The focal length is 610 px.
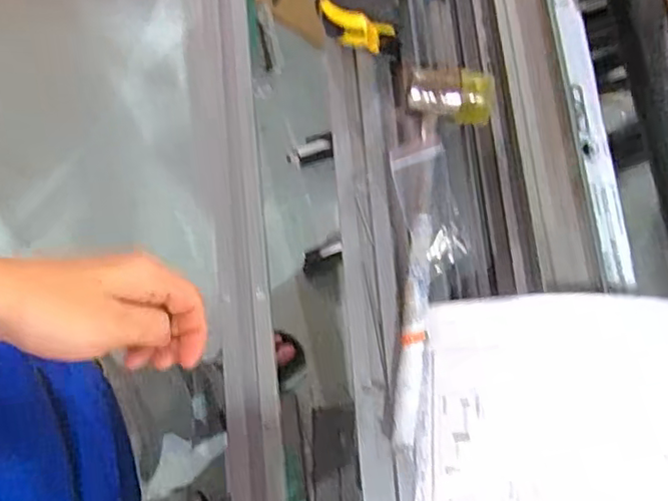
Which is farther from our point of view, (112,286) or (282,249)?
(282,249)

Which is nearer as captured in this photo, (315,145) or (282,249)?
(315,145)

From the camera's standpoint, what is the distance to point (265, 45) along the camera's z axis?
1.434m

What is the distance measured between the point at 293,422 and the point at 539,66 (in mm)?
946

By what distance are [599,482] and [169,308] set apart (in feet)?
0.924

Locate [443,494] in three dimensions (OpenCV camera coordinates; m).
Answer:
(0.071, 0.159, 0.395)

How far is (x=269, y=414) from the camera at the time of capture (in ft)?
1.456

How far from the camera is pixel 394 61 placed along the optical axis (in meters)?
0.488

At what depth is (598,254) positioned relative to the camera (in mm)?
419

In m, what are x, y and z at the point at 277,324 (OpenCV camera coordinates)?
(-0.119, 0.156, 1.298)

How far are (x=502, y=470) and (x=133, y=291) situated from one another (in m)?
0.252

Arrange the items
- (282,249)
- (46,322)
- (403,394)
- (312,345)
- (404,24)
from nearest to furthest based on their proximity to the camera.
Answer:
(46,322), (403,394), (404,24), (312,345), (282,249)

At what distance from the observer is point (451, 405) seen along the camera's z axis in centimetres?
40.6

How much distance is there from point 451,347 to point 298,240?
1072 millimetres

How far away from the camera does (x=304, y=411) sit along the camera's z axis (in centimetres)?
124.5

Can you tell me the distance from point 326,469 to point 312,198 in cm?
60.1

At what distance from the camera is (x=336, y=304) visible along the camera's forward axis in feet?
4.146

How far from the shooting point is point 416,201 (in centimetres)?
43.0

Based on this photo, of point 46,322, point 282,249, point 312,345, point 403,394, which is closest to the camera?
point 46,322

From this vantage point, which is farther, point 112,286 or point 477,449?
point 477,449

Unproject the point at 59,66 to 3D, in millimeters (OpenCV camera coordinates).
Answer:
(-712, -477, 1604)

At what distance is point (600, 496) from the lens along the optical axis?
354 mm

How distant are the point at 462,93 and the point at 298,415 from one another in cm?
94.3
